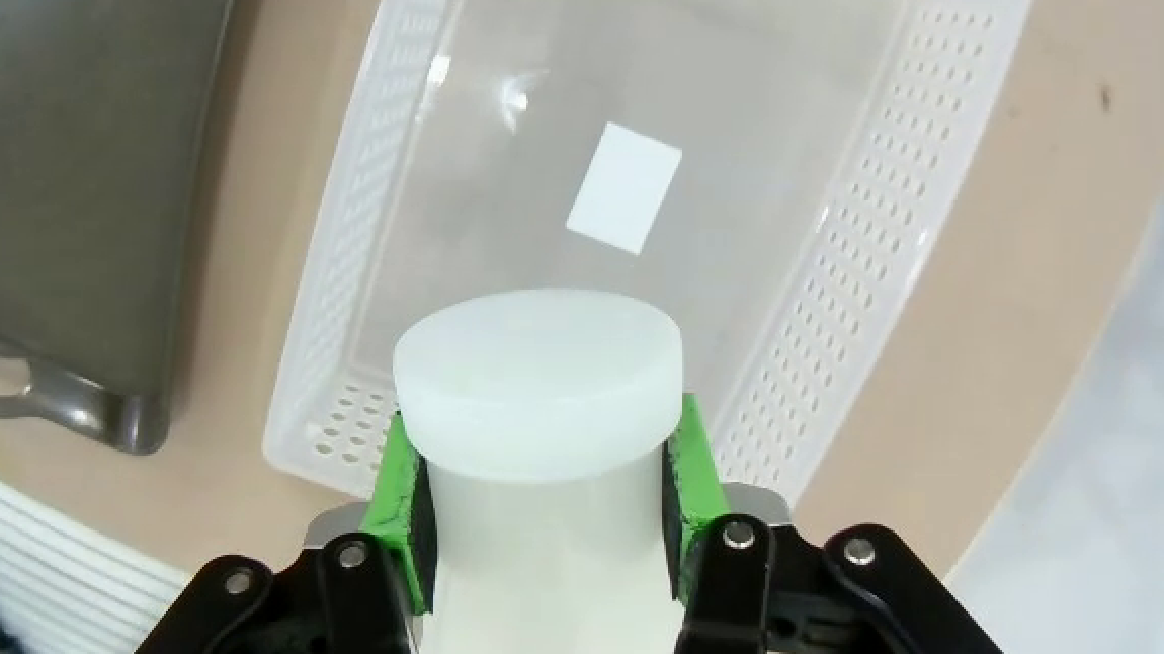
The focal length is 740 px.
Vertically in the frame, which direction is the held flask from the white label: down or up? Down.
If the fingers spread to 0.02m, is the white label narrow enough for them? No.
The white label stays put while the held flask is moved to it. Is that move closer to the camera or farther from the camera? Farther.
